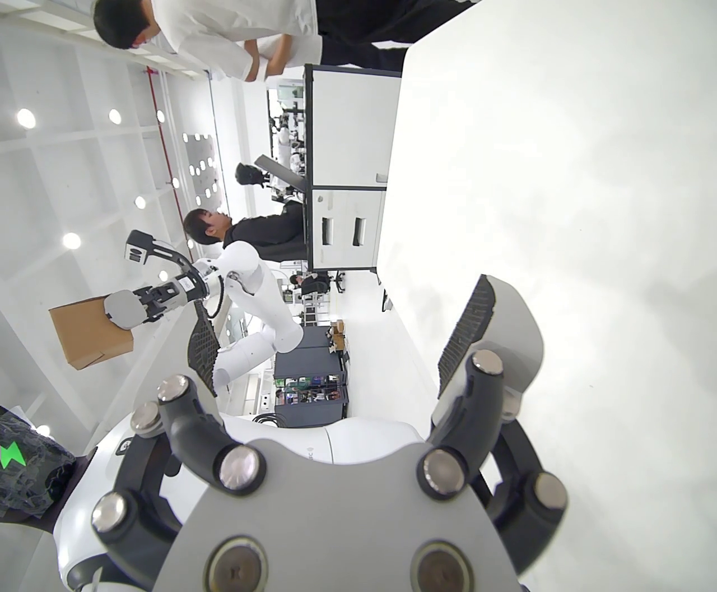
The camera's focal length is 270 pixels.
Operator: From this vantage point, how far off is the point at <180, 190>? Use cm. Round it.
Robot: 737 centimeters
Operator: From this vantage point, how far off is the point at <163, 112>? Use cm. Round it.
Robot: 664 centimeters
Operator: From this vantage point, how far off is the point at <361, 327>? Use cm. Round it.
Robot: 445 centimeters
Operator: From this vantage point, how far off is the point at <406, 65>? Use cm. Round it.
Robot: 57 centimeters
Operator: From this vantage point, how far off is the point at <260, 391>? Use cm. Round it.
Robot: 625 centimeters
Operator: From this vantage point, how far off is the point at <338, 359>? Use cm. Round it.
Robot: 584 centimeters
